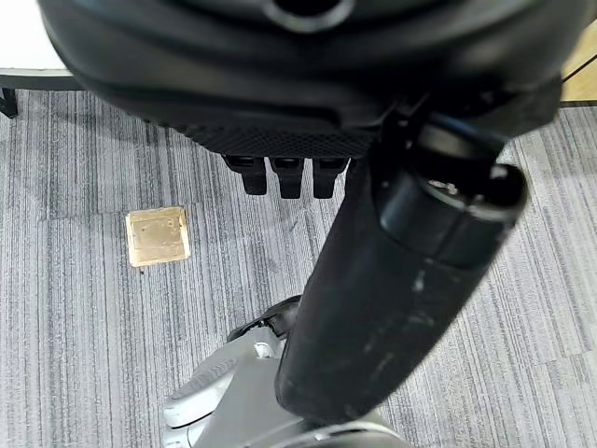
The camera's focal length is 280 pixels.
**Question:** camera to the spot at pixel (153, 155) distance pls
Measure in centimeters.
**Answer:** around 63.1 cm

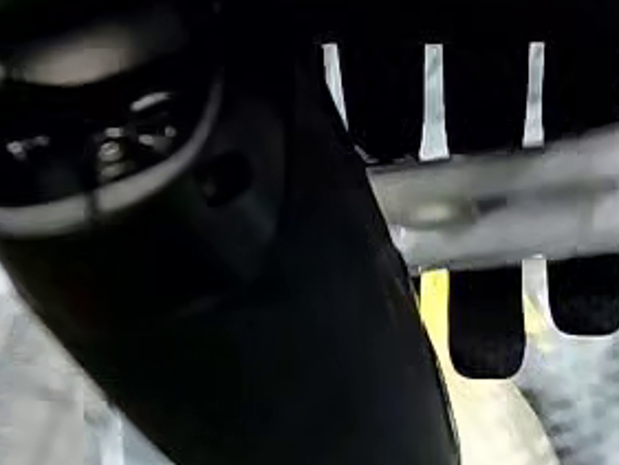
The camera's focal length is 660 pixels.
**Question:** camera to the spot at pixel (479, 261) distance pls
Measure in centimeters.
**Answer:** around 10.0 cm

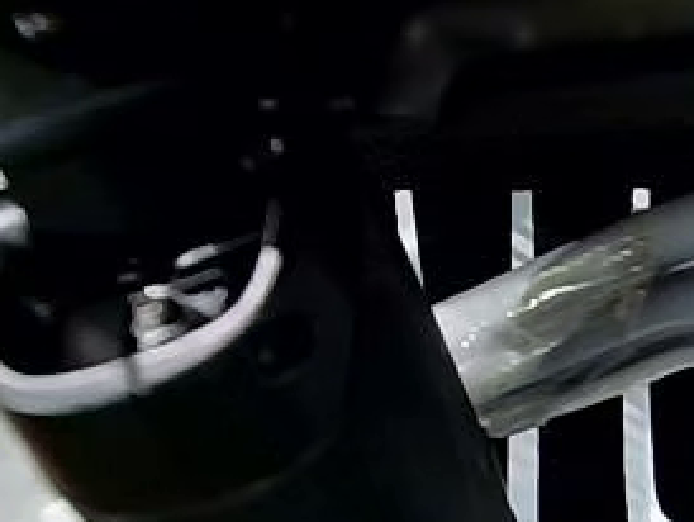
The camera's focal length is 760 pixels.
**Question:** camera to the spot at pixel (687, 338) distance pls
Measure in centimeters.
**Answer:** around 8.5 cm

